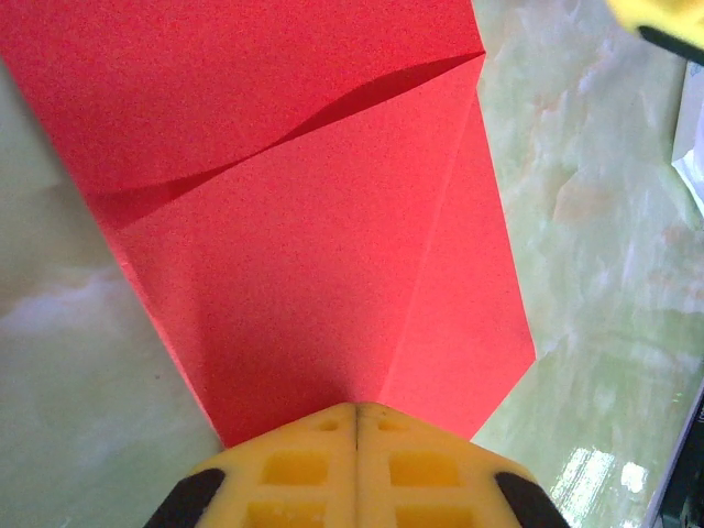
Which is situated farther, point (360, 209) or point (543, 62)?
point (543, 62)

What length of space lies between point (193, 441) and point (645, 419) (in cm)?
25.6

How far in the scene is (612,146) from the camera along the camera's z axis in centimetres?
18.0

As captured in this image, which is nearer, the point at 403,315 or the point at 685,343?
the point at 403,315

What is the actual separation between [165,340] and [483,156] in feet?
0.305

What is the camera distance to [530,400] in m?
0.149

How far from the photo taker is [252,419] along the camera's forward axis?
78mm

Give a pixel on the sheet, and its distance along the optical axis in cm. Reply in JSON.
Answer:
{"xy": [309, 253], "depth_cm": 8.1}

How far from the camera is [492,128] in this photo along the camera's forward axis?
12.3cm

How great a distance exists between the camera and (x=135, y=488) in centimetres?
6.8

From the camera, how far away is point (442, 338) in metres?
0.110

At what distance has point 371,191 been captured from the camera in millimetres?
90

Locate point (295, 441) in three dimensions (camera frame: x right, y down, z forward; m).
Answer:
(-0.010, 0.030, 0.073)

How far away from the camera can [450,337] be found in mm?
113

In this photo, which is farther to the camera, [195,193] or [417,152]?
[417,152]

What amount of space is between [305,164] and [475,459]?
5.7cm

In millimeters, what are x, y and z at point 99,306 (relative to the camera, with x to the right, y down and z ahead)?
(-37, 6, 63)

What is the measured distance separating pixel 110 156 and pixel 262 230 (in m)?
0.025
